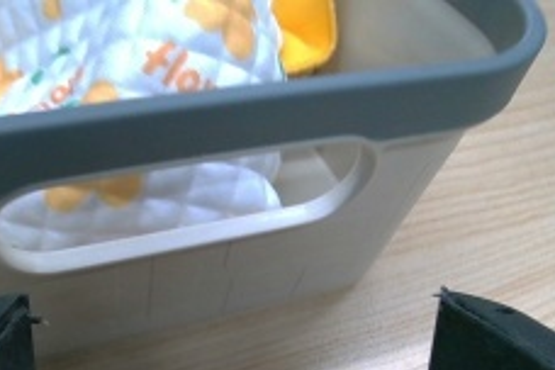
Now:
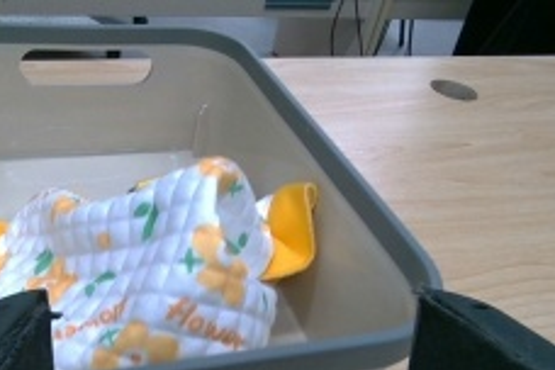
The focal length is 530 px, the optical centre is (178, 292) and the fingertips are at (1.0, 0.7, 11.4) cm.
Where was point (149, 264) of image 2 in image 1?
[115, 8]
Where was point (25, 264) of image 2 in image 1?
out of view
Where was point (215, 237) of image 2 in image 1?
out of view
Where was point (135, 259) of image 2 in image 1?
[94, 18]
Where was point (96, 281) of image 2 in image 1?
[45, 65]
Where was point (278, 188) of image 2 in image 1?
out of view
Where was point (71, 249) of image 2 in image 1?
[11, 37]
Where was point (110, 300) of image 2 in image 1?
[64, 76]
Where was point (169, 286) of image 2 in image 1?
[145, 26]
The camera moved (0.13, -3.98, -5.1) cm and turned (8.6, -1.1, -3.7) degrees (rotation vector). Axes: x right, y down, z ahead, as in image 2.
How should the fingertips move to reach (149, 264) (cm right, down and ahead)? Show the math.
In image 1: (115, 8)
Lens distortion: small
Without the rotation = (115, 8) rotated by (-8.6, 1.1, 3.7) degrees = (144, 101)
Parallax in y = 101 - 264 = -163 px
Pixels from centre = 101 - 292 = -191 px
Depth = (focal length * move down - pixels from centre * move ahead) / parallax = (530 * (-3.98) - (-191) * (-5.1)) / (-163) = (-2109.4 - 974.1) / (-163) = -3083.5 / (-163) = 18.9 cm
Right of the camera = (x - centre x) * depth / focal length = (149 - 178) * 18.9 / 530 = -1.0 cm
Down from the camera = (y - centre y) * depth / focal length = (264 - 292) * 18.9 / 530 = -1.0 cm
From the fingertips = (right, down, depth) - fingertips = (-1.0, -1.0, 18.9) - (1.0, 0.7, 11.4) = (-2.0, -1.7, 7.5) cm
Between the fingers? no
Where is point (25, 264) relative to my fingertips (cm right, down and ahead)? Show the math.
In image 1: out of view, so can't triangulate
Estimated depth: about 25.0 cm
Right of the camera = (x - centre x) * depth / focal length = (25 - 178) * 25.0 / 530 = -7.2 cm
Down from the camera = (y - centre y) * depth / focal length = (264 - 292) * 25.0 / 530 = -1.3 cm
From the fingertips = (right, down, depth) - fingertips = (-7.2, -1.3, 25.0) - (1.0, 0.7, 11.4) = (-8.2, -2.0, 13.6) cm
Between the fingers? no
